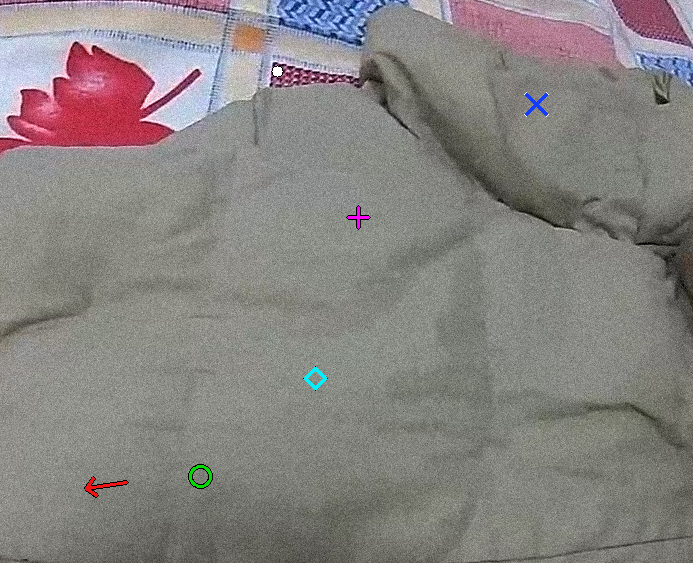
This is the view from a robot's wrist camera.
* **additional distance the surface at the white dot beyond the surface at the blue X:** 65 millimetres
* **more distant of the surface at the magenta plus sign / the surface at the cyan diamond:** The surface at the magenta plus sign
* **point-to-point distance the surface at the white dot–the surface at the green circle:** 256 millimetres
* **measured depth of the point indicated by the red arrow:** 148 millimetres
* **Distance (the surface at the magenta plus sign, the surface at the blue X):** 120 millimetres
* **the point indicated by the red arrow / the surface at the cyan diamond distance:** 76 millimetres
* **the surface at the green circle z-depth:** 156 millimetres
